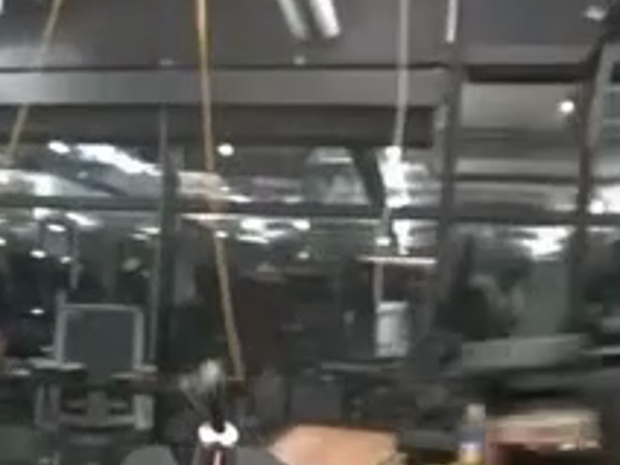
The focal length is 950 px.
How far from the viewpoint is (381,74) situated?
470.2 cm

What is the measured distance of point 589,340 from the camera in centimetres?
28.3

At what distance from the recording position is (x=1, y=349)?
406.9 centimetres

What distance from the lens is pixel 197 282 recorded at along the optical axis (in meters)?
4.635

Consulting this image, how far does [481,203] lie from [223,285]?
1.241 m

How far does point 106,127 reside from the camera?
477.0 centimetres

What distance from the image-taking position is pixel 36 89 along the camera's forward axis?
15.819ft

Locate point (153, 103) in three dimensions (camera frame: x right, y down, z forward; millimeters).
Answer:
(-792, -640, 4762)

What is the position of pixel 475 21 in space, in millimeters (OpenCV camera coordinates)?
(730, -957, 4690)

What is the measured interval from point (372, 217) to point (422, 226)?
231mm

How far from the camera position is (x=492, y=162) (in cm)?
460.1

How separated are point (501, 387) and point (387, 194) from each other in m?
4.336

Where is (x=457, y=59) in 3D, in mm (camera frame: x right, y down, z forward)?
(653, -785, 4673)

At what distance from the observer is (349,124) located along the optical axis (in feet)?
15.319

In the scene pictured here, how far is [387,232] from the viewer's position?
4611 mm

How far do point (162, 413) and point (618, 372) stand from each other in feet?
14.103
